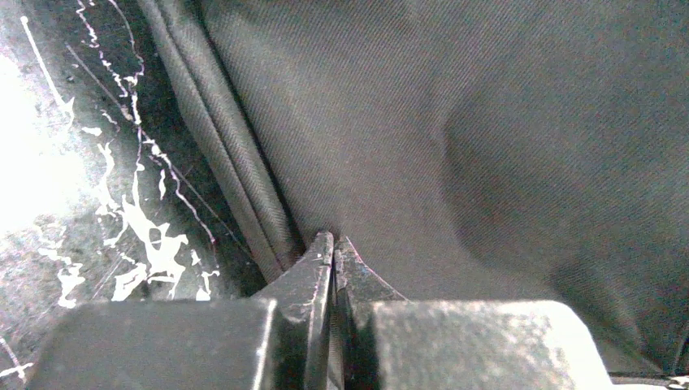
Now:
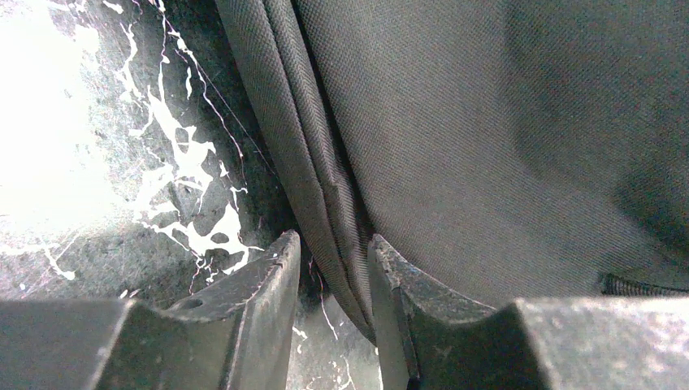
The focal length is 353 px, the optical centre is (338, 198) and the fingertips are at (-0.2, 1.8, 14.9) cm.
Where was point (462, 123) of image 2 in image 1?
[410, 218]
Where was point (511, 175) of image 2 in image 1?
[457, 261]
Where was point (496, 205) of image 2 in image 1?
[446, 284]
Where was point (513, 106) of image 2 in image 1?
[455, 207]
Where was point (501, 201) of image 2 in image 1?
[450, 282]
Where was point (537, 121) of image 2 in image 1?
[477, 221]
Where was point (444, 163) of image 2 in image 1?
[396, 250]
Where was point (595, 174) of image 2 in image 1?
[531, 263]
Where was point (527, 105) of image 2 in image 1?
[467, 208]
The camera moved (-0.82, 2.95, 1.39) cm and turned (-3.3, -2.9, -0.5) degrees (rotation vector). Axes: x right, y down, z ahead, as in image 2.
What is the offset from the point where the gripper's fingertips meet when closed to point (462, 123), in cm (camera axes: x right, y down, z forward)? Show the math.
In image 1: (410, 218)
Lens distortion: small
With the camera's turn undone = (410, 218) rotated by (3.3, 2.9, 0.5) degrees = (429, 198)
Parallax in y = 198 − 123 = 75 px
Pixels from centre = 198 − 198 = 0 px
Depth = (focal length × move down − pixels from centre × move ahead) / parallax = (353 × 2.95 − 0 × 1.39) / 75 = (1041.35 − 0) / 75 = 1041.35 / 75 = 13.9 cm
Right of the camera = (x − centre x) × depth / focal length = (462 − 338) × 13.9 / 353 = 4.9 cm
Down from the camera = (y − centre y) × depth / focal length = (123 − 198) × 13.9 / 353 = -3.0 cm
From the fingertips = (right, down, depth) − fingertips = (4.9, -3.0, 13.9) − (-0.2, 1.8, 14.9) = (5.1, -4.8, -1.0) cm
Would the fingertips close on that exact spot? no
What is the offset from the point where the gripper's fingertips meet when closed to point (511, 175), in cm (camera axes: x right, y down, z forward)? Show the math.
In image 1: (457, 261)
Lens distortion: small
With the camera's turn undone = (457, 261) rotated by (3.3, 2.9, 0.5) degrees = (476, 242)
Parallax in y = 242 − 175 = 67 px
Pixels from centre = 242 − 198 = 44 px
Depth = (focal length × move down − pixels from centre × move ahead) / parallax = (353 × 2.95 − 44 × 1.39) / 67 = (1041.35 − 61.16) / 67 = 980.19 / 67 = 14.6 cm
Right of the camera = (x − centre x) × depth / focal length = (511 − 338) × 14.6 / 353 = 7.2 cm
Down from the camera = (y − centre y) × depth / focal length = (175 − 198) × 14.6 / 353 = -1.0 cm
From the fingertips = (right, down, depth) − fingertips = (7.2, -1.0, 14.6) − (-0.2, 1.8, 14.9) = (7.4, -2.8, -0.3) cm
Would the fingertips close on that exact spot? no
